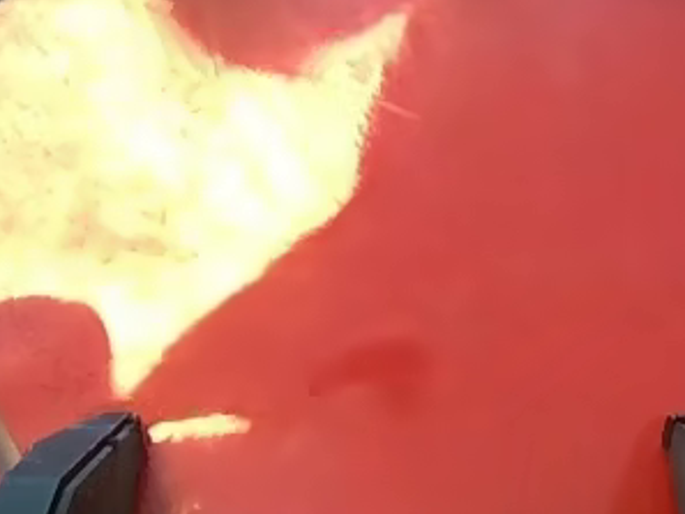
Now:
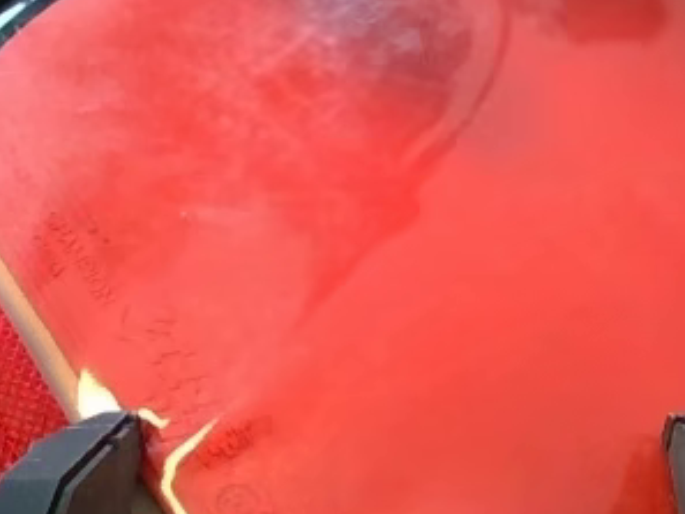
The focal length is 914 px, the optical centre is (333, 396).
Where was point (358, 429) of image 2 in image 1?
[292, 504]
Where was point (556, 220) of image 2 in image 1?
[524, 292]
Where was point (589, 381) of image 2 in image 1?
[542, 467]
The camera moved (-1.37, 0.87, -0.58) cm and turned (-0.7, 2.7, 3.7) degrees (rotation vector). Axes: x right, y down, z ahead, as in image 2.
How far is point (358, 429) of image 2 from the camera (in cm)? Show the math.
In image 1: (292, 504)
Lens distortion: small
Without the rotation = (292, 504) rotated by (0.7, -2.7, -3.7) degrees = (256, 497)
Parallax in x = 256 - 358 = -102 px
Pixels from centre = 256 - 333 = -77 px
Depth = (focal length × move right - pixels from centre × move ahead) / parallax = (914 × (-1.37) - (-77) × (-0.58)) / (-102) = (-1252.18 - 44.66) / (-102) = -1296.84 / (-102) = 12.7 cm
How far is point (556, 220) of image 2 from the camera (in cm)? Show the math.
In image 1: (524, 292)
Lens distortion: small
Without the rotation = (524, 292) rotated by (0.7, -2.7, -3.7) degrees = (472, 271)
Parallax in x = 472 - 556 = -84 px
Pixels from centre = 472 - 333 = 139 px
Depth = (focal length × move right - pixels from centre × move ahead) / parallax = (914 × (-1.37) - 139 × (-0.58)) / (-84) = (-1252.18 - (-80.62)) / (-84) = -1171.56 / (-84) = 13.9 cm
